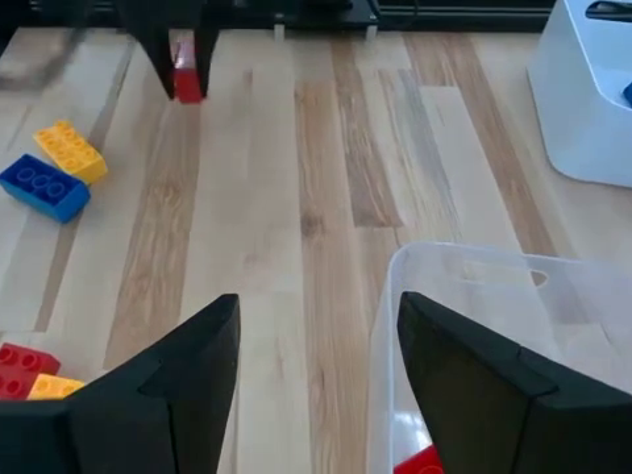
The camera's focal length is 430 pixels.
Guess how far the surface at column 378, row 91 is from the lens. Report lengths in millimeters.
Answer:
455 millimeters
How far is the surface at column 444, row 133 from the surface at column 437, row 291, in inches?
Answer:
6.9 inches
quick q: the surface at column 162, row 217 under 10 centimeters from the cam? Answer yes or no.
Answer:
no
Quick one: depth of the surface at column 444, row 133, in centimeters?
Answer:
42.5 centimeters
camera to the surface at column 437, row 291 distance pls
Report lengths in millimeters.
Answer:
326 millimeters
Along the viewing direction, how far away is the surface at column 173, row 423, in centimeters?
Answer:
6.2 centimeters
